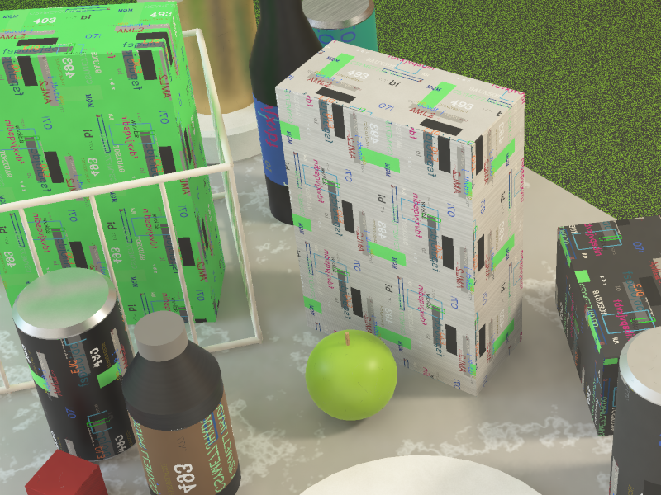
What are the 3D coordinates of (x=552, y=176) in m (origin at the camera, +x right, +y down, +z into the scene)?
(0.402, -0.130, 2.304)

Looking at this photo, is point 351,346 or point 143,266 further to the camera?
point 143,266

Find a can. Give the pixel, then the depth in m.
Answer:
[78, 360], 0.791 m

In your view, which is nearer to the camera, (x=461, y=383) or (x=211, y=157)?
(x=461, y=383)

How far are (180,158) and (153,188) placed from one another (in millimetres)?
33

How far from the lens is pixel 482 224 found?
0.79m

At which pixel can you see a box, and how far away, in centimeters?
(102, 130), 84.4 centimeters

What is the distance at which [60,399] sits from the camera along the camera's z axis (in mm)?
814

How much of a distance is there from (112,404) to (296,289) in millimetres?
199

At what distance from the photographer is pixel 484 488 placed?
0.79 m

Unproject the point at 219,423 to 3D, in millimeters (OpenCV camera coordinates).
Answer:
(-68, 108, 778)

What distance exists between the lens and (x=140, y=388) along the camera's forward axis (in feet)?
2.47

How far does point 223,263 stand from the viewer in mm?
991

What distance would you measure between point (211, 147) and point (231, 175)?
26.8cm

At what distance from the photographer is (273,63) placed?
0.94m

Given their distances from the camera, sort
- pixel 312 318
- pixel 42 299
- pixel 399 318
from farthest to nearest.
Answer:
pixel 312 318, pixel 399 318, pixel 42 299

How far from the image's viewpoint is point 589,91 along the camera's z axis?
8.215 ft

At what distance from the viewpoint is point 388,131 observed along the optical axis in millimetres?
769

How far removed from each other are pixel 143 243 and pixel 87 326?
135 mm
